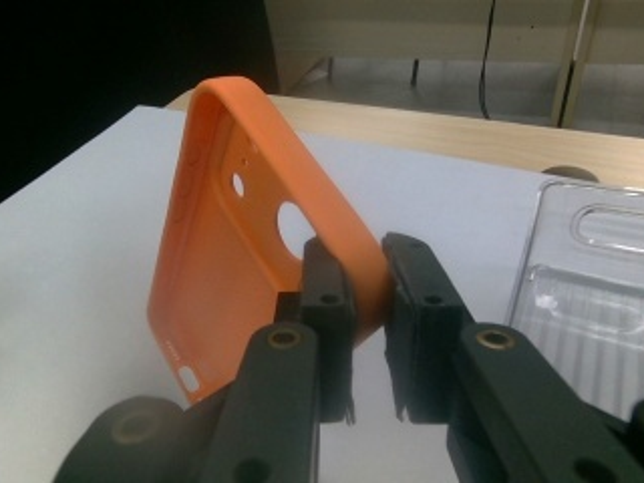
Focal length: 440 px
what depth is pixel (308, 310) at

~7.3 cm

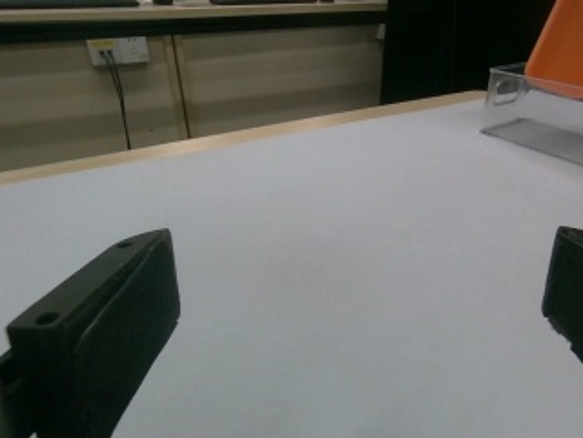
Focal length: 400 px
what depth is pixel (443, 103) at

~64.0 cm

